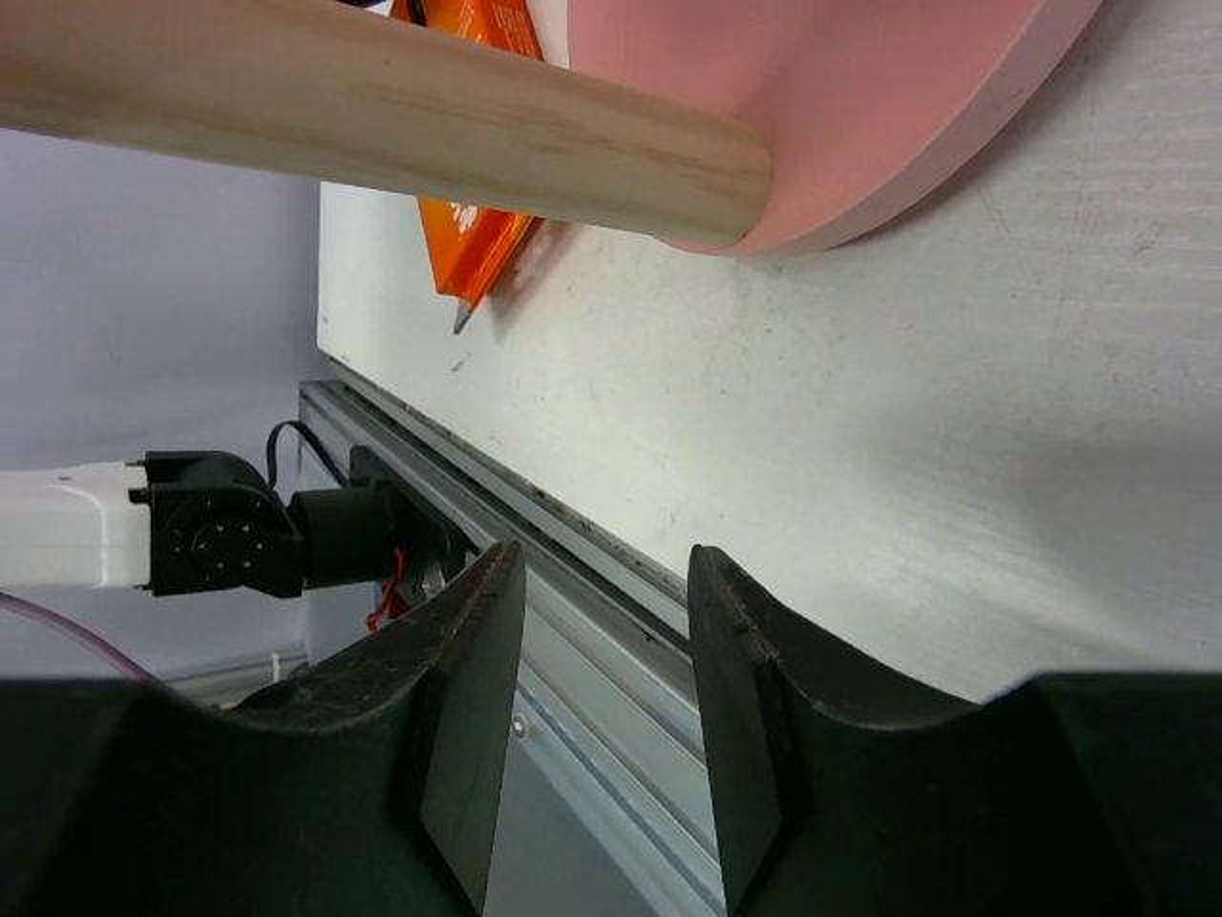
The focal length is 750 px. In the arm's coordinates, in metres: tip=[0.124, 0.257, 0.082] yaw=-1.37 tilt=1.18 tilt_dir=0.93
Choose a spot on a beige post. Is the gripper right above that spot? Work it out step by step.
Beige post: at (329, 90)
Spot straight below the gripper: (865, 512)
Error right in the picture ≈ -0.005 m
Error up in the picture ≈ 0.081 m
Picture right, in the arm's axes = (cos(yaw), sin(yaw)) = (cos(-1.37), sin(-1.37)) = (0.199, -0.980)
Picture up, in the arm's axes = (-sin(yaw), cos(yaw)) = (0.980, 0.199)
Move = error right × picture right + error up × picture up = -0.005 × (0.199, -0.980) + 0.081 × (0.980, 0.199) = (0.078, 0.021) m
Target = tip + move = (0.124, 0.257) + (0.078, 0.021) = (0.202, 0.278) m
Length of the move = √(0.078² + 0.021²) = 0.081 m
Lined up (within 0.02 m)? 0.081 ≥ 0.02, so no
